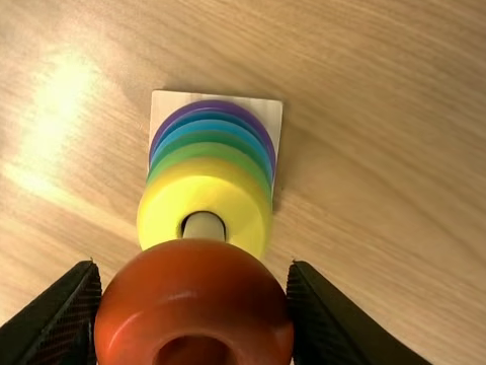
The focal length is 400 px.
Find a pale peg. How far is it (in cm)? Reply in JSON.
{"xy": [205, 227], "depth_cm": 13.8}
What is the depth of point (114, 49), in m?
0.266
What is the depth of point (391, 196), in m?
0.272
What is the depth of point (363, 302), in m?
0.288
